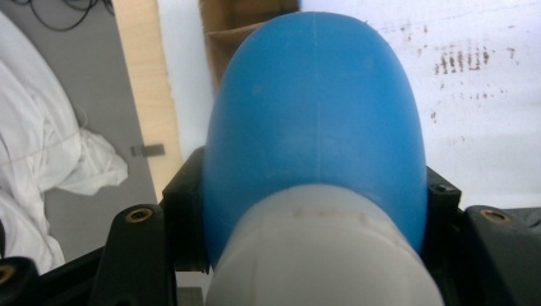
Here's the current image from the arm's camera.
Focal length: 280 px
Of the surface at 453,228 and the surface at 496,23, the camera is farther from the surface at 496,23.
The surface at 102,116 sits 123.3 cm from the camera.
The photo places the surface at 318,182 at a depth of 6.6 cm.
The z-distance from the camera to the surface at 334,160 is 6.7 cm.
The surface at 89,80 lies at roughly 120.6 cm from the camera.
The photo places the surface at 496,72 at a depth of 39.9 cm.
